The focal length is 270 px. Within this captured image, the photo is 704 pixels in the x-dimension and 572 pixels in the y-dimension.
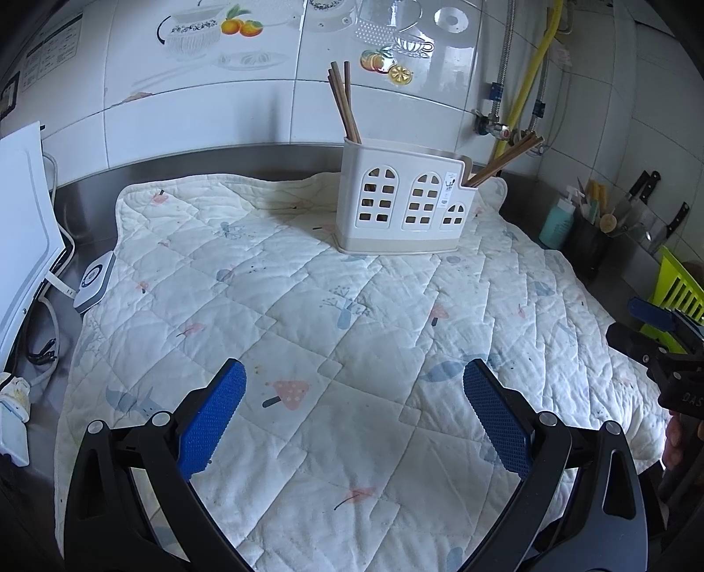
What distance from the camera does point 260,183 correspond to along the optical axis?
369 mm

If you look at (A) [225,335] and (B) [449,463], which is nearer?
(B) [449,463]

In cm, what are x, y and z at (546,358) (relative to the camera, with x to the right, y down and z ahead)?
(22.0, 8.5, 24.4)

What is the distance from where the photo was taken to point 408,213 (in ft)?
1.10

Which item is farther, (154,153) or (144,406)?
(154,153)

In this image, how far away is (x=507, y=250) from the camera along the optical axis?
43.9 cm

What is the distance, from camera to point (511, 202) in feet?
1.95

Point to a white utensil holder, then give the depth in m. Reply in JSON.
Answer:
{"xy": [403, 198], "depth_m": 0.320}

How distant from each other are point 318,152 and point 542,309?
414 mm

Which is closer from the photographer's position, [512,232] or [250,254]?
[250,254]

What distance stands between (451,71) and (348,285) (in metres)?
0.45

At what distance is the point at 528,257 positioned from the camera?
1.409ft

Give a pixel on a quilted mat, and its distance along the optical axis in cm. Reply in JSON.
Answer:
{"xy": [308, 330], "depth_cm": 24.3}

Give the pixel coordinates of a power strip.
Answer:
(95,282)

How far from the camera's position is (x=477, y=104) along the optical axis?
42.7 centimetres

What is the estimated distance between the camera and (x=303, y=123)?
14.81 inches

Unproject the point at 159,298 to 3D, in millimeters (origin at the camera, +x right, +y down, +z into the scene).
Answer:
(-213, 15, 240)

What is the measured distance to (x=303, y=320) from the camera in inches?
9.92

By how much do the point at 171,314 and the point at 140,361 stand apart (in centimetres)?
6.3

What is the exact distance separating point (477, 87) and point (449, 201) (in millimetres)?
318
